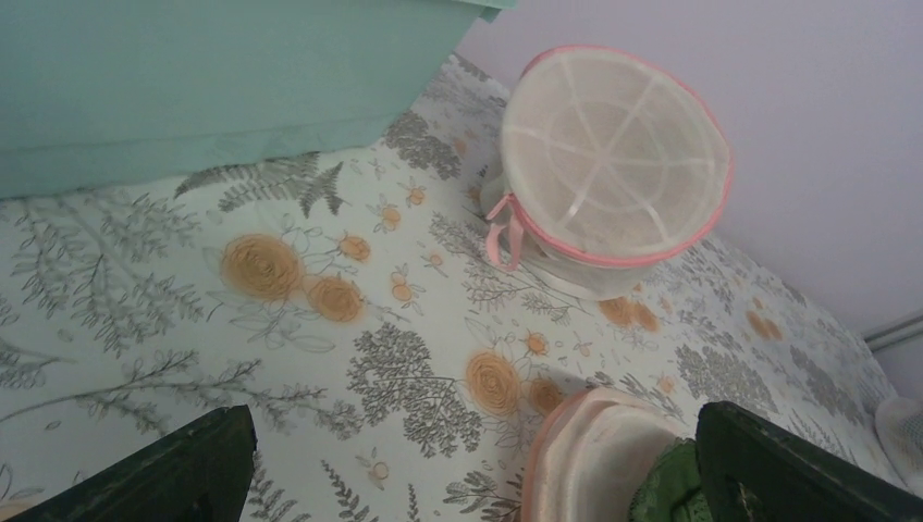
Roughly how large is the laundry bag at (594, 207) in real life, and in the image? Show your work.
Real span ≈ 17.4 cm
Edge pixels: (563, 290), (650, 65)
Span in the image = √((650 - 563)² + (290 - 65)²) = 241 px
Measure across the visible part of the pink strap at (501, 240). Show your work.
Real span ≈ 2.3 cm
Edge pixels: (486, 239), (520, 243)
Span in the image = √((520 - 486)² + (243 - 239)²) = 34 px
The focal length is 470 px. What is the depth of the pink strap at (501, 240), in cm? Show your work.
Distance = focal length × real span / span in the image = 470 × 2.3 / 34 = 31.8 cm
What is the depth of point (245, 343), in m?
0.21
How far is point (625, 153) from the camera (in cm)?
31.5
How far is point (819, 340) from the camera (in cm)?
66.3
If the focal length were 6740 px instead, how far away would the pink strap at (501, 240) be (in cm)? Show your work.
Distance = focal length × real span / span in the image = 6740 × 2.3 / 34 = 455.9 cm
